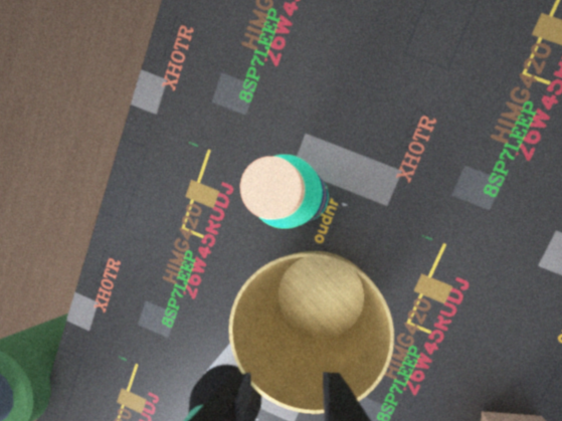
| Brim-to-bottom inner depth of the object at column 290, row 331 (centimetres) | 8.1 cm |
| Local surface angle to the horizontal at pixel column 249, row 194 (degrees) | 0 degrees |
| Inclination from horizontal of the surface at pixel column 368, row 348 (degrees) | 82 degrees |
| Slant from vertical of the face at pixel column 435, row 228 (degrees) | 90 degrees |
